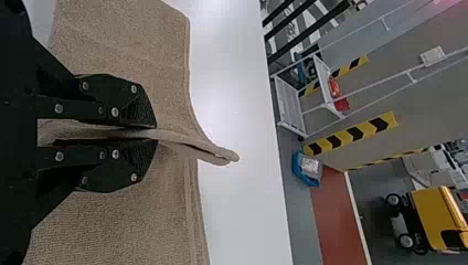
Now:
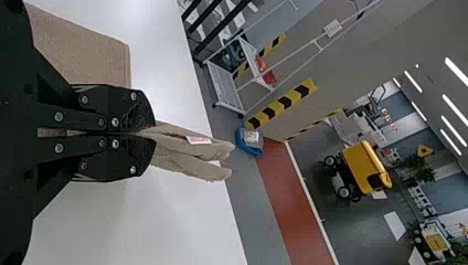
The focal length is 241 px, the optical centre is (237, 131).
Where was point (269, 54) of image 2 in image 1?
[345, 77]
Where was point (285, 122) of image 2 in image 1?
[351, 153]
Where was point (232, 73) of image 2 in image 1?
[298, 90]
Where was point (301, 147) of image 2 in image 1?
[362, 180]
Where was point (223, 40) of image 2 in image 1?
[294, 53]
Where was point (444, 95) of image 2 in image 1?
out of view
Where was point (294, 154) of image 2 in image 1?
[352, 186]
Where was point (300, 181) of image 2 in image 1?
[356, 220]
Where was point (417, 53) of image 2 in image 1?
out of view
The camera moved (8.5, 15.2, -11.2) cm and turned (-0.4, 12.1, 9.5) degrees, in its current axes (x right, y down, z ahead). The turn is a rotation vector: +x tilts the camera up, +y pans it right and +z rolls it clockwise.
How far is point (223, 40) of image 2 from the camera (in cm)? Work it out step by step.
In image 1: (294, 53)
Lens distortion: small
With the camera's turn undone = (294, 53) rotated by (0.4, -12.1, -9.5) degrees = (229, 49)
Disparity in y = 49 − 40 = 9 px, too small to triangulate
Estimated depth ≈ 295.9 cm
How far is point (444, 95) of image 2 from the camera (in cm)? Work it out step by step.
In image 1: out of view, so can't triangulate
Estimated depth ≈ 650.8 cm
